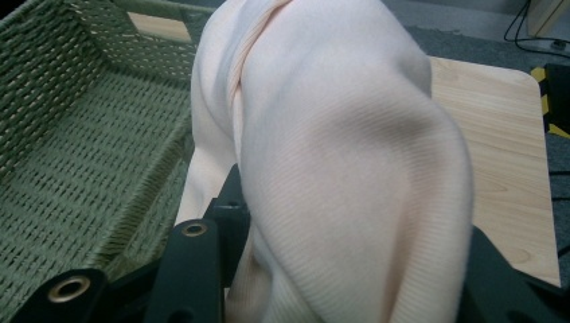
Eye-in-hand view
Could you check which is nearer to the camera, point (74, 241) or point (432, 108)? Answer in a sentence.
Answer:
In the depth comparison of point (74, 241) and point (432, 108), the closer one is point (432, 108).
Estimate depth: the pink cloth seen at (336, 155). Answer in a sentence.
Answer:
Seen from the camera, the pink cloth seen at (336, 155) lies at a depth of 6.0cm.
If I'm looking through this camera, how far away is point (398, 133)? Answer in a sentence.
Answer:
From the look of it, point (398, 133) is 6.1cm from the camera.
What depth would a depth sensor at the camera report for point (167, 57)? Tell me briefly.
Answer:
In camera coordinates, point (167, 57) has a depth of 36.9cm.
which is nearer, point (524, 252) or point (300, 151)
Answer in a sentence.
Answer:
Of point (524, 252) and point (300, 151), the lower depth value goes to point (300, 151).
Please tell me the depth of point (467, 58) as seen from the camera. Tell me briefly.
Answer:
The camera is separated from point (467, 58) by 123.1cm.
